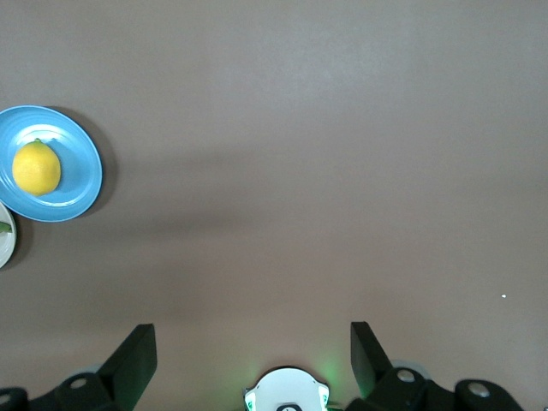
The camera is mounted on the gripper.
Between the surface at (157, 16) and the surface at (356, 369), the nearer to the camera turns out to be the surface at (356, 369).
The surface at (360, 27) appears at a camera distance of five hundred thirty-two millimetres.
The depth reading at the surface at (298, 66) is five hundred forty-six millimetres.
